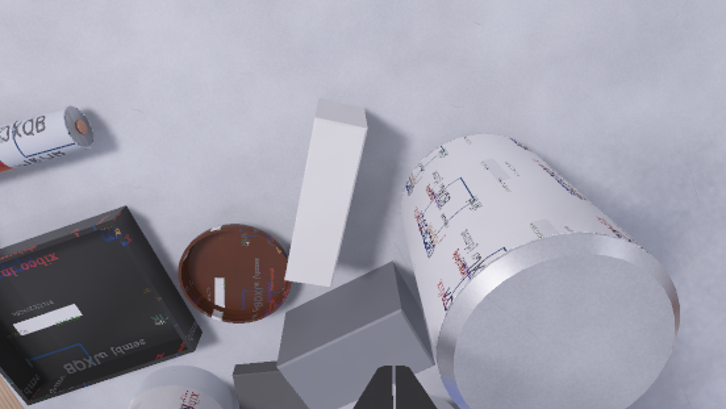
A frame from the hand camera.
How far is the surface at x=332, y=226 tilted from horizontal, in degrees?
0 degrees.

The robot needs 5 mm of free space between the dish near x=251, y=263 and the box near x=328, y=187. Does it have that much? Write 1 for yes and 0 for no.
0

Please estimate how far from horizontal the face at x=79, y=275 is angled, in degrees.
0 degrees.

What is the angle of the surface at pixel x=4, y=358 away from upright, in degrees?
1 degree.

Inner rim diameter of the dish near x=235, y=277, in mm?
50 mm.

